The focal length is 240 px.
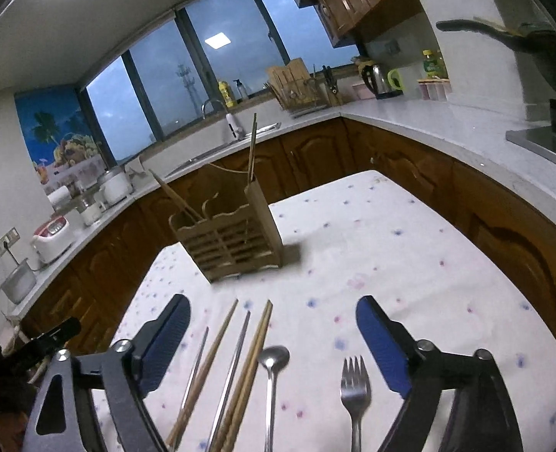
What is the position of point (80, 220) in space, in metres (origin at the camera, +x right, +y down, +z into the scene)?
(-1.455, -0.056, 1.309)

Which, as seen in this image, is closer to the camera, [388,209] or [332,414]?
[332,414]

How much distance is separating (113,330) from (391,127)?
4.933 feet

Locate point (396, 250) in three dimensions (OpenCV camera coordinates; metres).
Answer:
(0.168, 0.034, 0.306)

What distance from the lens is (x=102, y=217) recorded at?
1.30 m

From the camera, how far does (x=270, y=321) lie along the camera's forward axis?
28.7 cm

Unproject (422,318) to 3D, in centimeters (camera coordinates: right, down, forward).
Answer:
(15.6, 9.7, 20.5)

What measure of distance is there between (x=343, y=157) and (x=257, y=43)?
4.096 feet

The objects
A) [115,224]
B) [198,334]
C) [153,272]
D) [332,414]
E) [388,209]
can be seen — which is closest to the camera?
[332,414]

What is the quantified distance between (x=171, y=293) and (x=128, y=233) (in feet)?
3.81

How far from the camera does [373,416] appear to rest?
144mm

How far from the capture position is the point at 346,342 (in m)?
0.22

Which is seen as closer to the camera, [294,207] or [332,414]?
[332,414]

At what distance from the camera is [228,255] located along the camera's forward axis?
1.224 ft

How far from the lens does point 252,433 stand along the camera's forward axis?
6.43 inches

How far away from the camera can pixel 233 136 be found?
1724 mm

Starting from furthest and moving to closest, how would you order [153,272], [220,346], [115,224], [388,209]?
[115,224]
[153,272]
[388,209]
[220,346]

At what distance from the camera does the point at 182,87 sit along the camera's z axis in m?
1.68

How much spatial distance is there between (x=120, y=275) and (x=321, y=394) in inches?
54.08

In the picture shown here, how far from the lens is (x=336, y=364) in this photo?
0.20 meters

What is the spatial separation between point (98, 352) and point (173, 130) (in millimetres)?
1827

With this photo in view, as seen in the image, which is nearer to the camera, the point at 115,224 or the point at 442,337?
the point at 442,337

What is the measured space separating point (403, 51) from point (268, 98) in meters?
1.02
